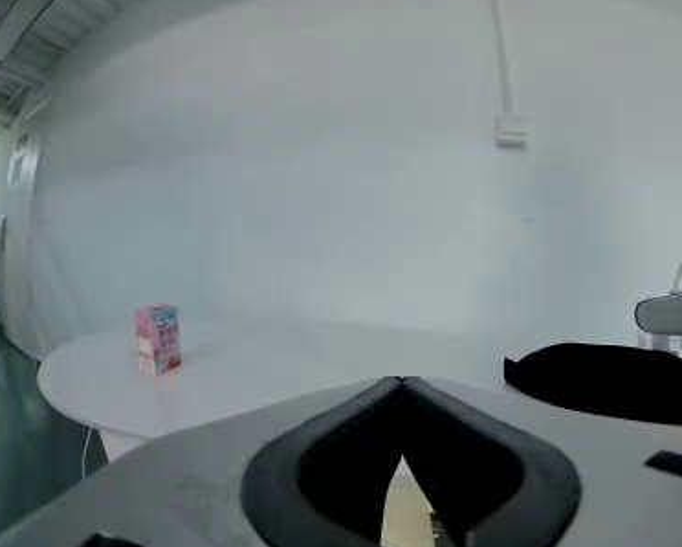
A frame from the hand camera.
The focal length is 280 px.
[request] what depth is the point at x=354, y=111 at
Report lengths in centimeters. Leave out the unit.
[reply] 76.4
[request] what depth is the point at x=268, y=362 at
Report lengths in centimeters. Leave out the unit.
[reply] 53.1
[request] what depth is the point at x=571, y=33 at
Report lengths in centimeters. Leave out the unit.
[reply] 52.7
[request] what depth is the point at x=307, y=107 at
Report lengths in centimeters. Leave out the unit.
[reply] 80.8
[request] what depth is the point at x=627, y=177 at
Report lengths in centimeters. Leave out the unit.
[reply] 52.9
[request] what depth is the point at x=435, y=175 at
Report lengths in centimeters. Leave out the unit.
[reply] 70.9
